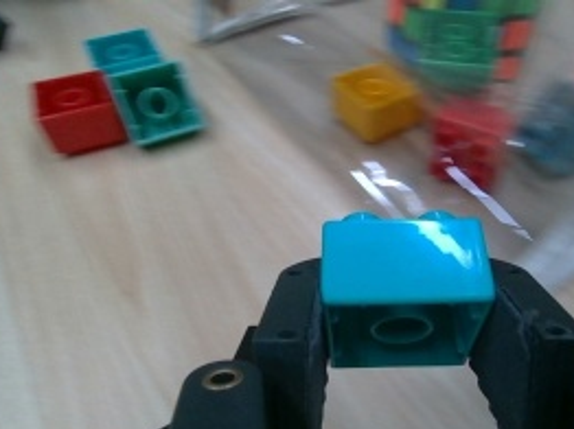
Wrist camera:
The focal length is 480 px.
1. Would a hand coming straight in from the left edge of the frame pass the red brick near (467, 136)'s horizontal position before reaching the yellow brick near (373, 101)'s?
no
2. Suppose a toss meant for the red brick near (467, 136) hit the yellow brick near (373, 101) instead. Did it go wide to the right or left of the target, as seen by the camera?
left
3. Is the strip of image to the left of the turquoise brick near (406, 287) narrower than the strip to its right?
no
